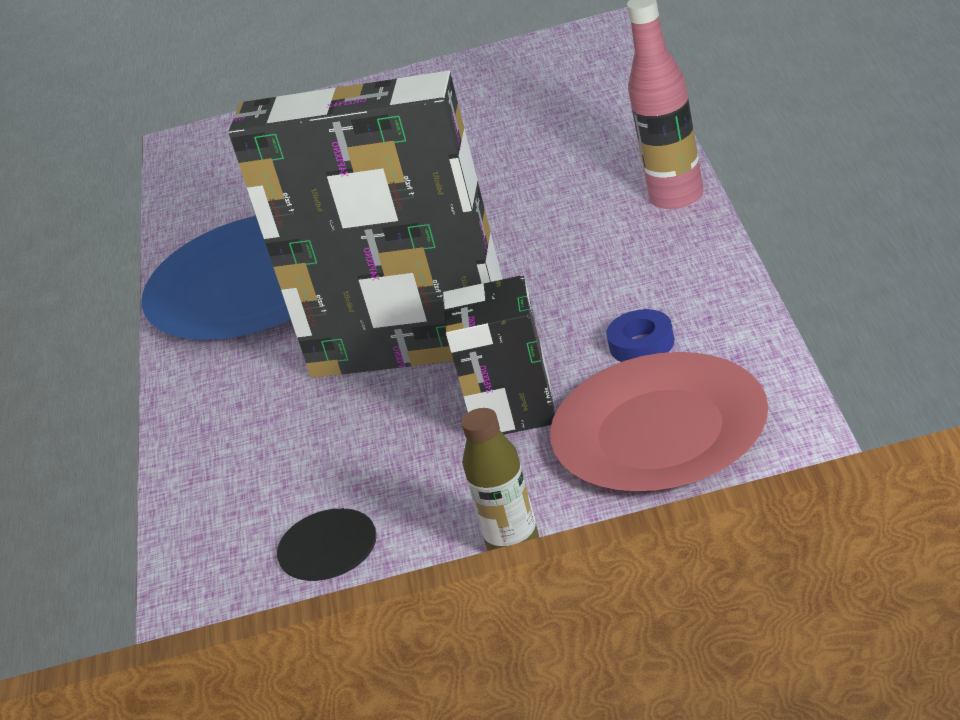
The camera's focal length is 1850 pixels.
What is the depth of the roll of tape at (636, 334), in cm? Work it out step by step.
True size ≈ 6.2 cm
Edge pixels: (608, 340), (671, 327)
Size in the image = sqrt((671 - 608)^2 + (340 - 327)^2) = 64 px
Distance = focal length * true size / size in the image = 1850 * 6.2 / 64 = 179.2 cm
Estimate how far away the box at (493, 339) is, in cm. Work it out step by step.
True size ≈ 14.3 cm
Edge pixels: (480, 284), (516, 431)
Size in the image = sqrt((516 - 480)^2 + (431 - 284)^2) = 151 px
Distance = focal length * true size / size in the image = 1850 * 14.3 / 151 = 175.2 cm
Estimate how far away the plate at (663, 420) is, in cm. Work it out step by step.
True size ≈ 19.7 cm
Edge pixels: (551, 441), (766, 402)
Size in the image = sqrt((766 - 551)^2 + (441 - 402)^2) = 219 px
Distance = focal length * true size / size in the image = 1850 * 19.7 / 219 = 166.4 cm
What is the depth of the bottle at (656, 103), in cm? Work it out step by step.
True size ≈ 5.8 cm
Edge pixels: (632, 108), (687, 98)
Size in the image = sqrt((687 - 632)^2 + (108 - 98)^2) = 56 px
Distance = focal length * true size / size in the image = 1850 * 5.8 / 56 = 191.6 cm
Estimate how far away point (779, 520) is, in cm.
113.2
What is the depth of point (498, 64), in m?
2.36
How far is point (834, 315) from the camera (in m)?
2.85
